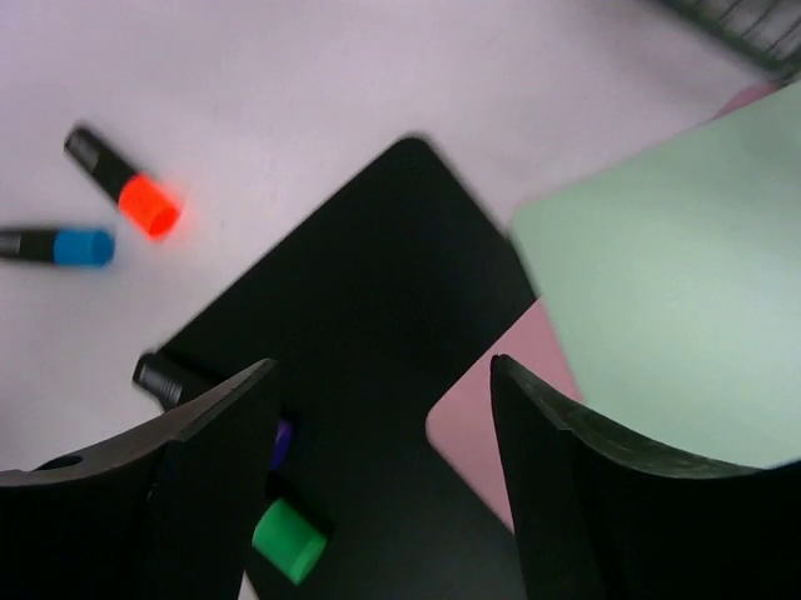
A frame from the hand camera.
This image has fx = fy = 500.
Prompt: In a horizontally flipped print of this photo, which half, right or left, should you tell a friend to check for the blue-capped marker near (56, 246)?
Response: Right

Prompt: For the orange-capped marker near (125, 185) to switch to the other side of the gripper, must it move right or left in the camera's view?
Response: Right

